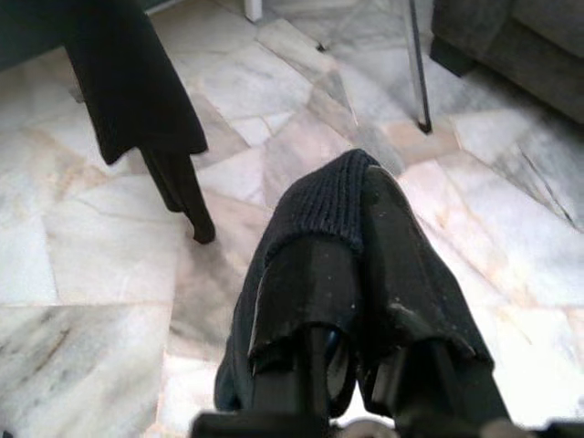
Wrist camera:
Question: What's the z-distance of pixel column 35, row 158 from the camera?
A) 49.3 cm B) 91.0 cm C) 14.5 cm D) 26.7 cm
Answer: B

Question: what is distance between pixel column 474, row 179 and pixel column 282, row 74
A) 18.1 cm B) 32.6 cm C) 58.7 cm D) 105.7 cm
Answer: C

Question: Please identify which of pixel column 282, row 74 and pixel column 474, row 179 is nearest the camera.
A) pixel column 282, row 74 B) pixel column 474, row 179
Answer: B

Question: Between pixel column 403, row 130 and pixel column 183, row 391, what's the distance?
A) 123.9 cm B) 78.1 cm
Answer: B

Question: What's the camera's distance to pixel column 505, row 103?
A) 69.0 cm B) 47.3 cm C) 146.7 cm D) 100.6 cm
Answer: D

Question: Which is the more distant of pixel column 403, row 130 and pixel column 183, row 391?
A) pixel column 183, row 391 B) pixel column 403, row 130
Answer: B

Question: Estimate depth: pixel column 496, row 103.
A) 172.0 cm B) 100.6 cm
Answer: B

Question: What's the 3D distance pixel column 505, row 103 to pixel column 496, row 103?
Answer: 2.3 cm

